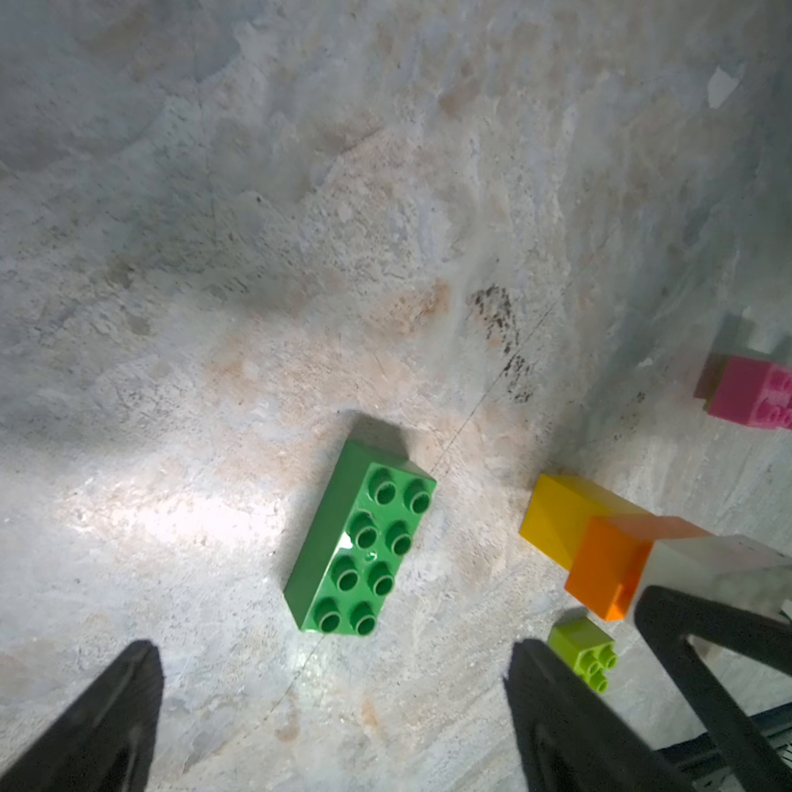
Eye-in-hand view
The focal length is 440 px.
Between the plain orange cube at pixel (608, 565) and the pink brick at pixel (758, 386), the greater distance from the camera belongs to the pink brick.
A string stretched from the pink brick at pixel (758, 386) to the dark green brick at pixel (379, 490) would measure 215 millimeters.
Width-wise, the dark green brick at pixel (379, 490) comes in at 36 millimeters.
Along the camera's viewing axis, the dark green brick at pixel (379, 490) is 158 millimeters out.
